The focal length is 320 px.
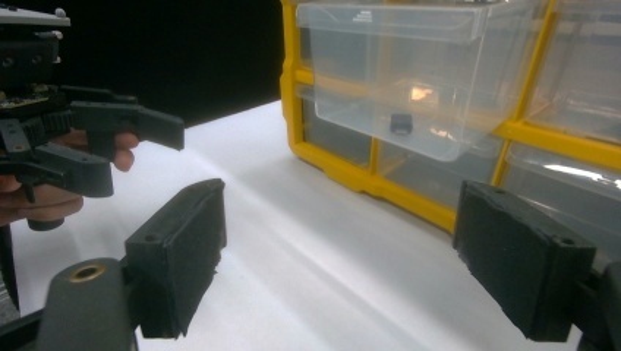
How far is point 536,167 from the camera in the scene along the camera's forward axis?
21.7 centimetres

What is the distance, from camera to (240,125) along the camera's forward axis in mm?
550

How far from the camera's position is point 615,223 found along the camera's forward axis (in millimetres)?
211

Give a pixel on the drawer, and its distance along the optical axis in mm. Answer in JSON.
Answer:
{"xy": [396, 81], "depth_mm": 186}

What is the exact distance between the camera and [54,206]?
246 mm

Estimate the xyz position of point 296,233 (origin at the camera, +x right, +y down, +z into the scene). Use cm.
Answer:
(-1.3, 5.6, 30.9)

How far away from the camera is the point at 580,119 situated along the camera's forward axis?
0.200m

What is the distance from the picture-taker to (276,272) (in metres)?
0.268

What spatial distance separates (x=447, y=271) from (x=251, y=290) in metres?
0.162

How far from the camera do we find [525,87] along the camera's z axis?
212 mm

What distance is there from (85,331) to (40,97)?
9.45 inches

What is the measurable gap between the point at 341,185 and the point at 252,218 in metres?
0.114

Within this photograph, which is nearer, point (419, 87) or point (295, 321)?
point (419, 87)

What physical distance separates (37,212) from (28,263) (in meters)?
0.078

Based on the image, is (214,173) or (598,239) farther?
(214,173)

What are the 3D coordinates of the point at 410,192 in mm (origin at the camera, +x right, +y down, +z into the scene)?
(102, 17, 321)

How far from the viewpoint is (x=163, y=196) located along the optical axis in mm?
368

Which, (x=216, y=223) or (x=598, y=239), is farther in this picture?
(x=598, y=239)
